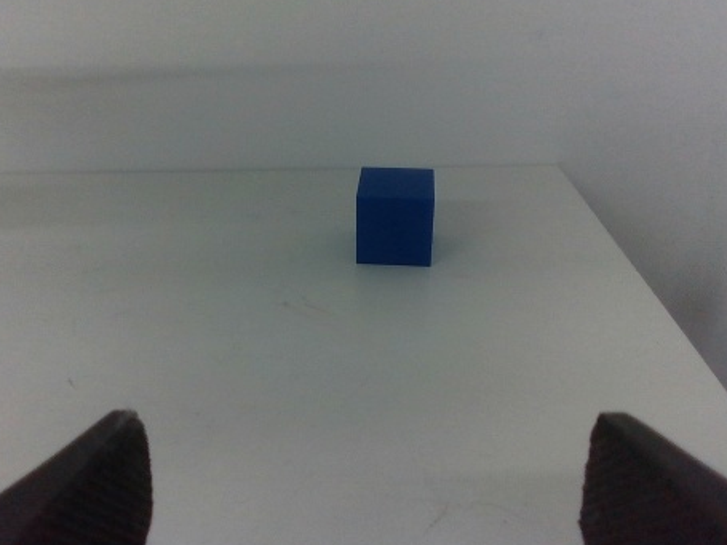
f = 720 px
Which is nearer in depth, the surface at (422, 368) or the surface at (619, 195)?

The surface at (422, 368)

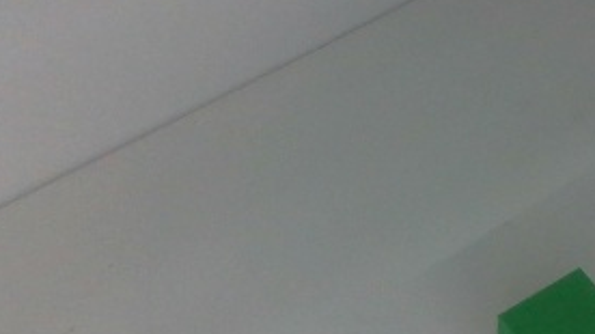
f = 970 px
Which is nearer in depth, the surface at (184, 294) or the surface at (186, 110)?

The surface at (184, 294)

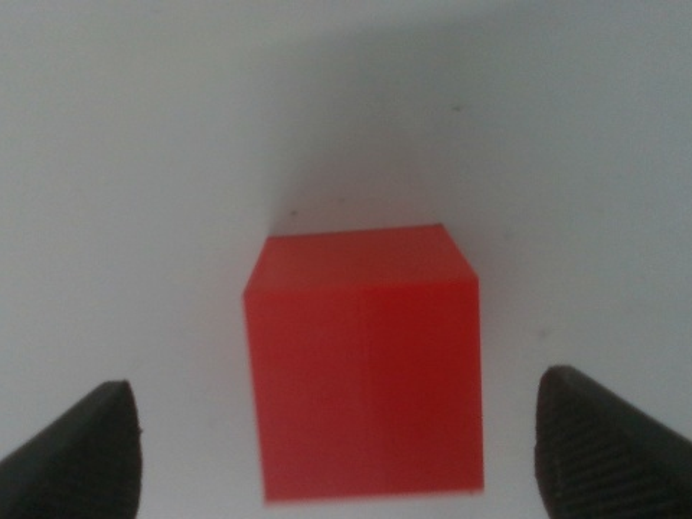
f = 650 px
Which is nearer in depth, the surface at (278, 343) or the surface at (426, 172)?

The surface at (278, 343)

